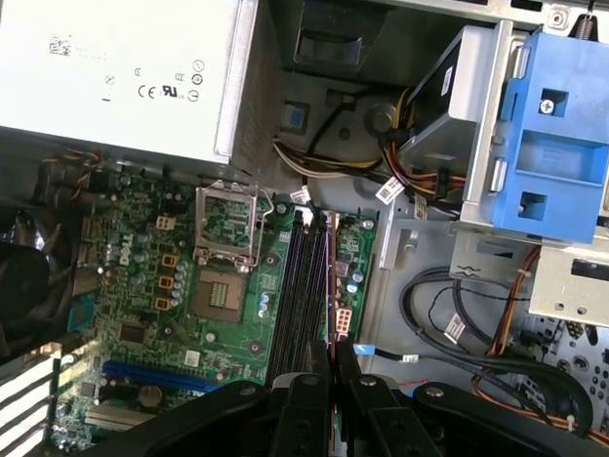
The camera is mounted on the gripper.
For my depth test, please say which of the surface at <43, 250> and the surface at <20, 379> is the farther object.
surface at <20, 379>
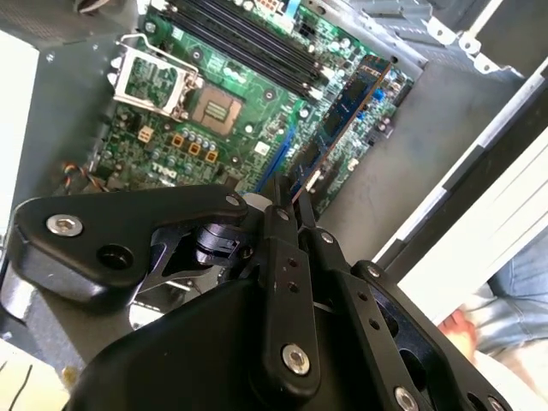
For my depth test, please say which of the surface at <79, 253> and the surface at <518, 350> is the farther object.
surface at <518, 350>
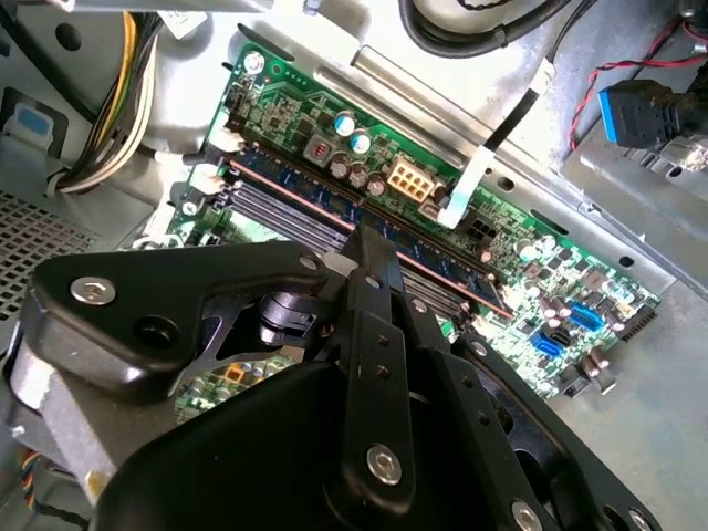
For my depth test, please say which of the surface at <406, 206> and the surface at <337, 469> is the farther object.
surface at <406, 206>
